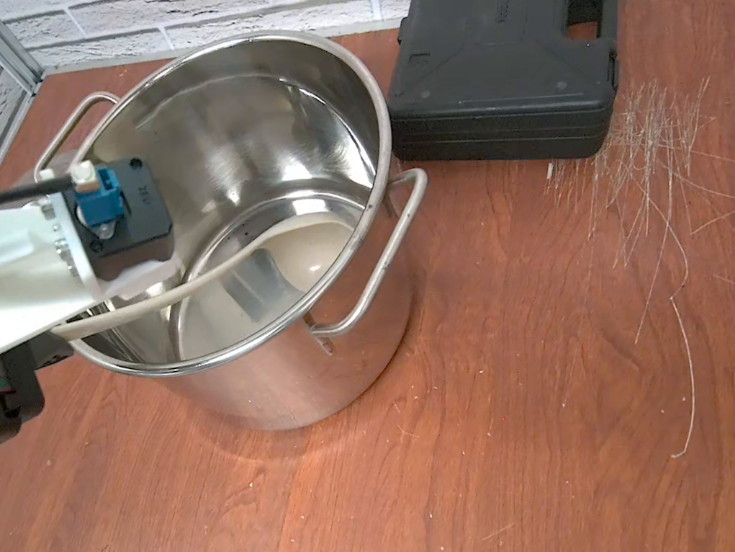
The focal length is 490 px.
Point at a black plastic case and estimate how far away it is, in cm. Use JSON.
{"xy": [504, 90], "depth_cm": 41.2}
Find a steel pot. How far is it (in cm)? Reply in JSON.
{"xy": [255, 126], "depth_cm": 43.9}
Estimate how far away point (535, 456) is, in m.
0.357
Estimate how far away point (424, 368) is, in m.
0.407
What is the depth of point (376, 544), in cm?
36.7
